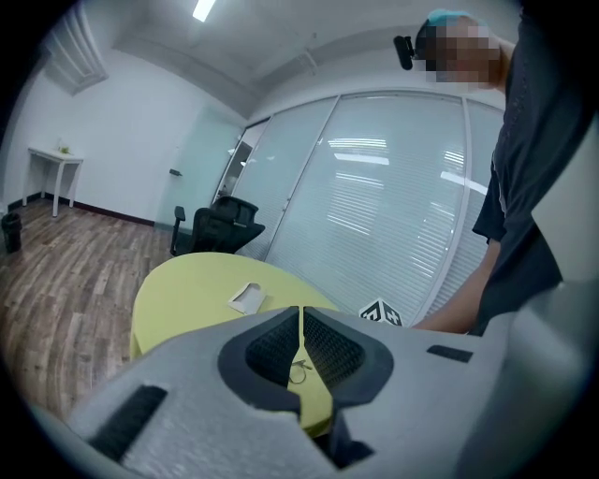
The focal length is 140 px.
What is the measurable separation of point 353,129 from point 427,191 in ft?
2.411

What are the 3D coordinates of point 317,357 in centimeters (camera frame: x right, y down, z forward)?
(1.4, 8.7, 8.4)

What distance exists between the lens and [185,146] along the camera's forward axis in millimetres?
1712

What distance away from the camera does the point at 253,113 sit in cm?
227.0

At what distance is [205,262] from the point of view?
1.824 feet

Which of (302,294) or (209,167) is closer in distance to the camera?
(302,294)

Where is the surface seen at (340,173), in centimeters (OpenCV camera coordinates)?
(29.1, -45.5, 91.5)

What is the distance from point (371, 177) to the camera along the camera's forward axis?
0.782m

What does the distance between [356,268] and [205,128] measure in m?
3.022

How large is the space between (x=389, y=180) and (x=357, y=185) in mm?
202

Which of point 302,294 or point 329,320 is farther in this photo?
point 302,294

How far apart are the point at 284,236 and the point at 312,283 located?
42.5cm

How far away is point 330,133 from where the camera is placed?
1028mm

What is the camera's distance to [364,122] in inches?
33.77

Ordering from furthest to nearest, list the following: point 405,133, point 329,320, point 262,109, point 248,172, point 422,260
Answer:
point 262,109
point 248,172
point 405,133
point 422,260
point 329,320

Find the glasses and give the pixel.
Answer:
[298, 371]

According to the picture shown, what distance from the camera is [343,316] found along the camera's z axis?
9.1cm

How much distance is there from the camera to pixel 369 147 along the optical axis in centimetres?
81.3
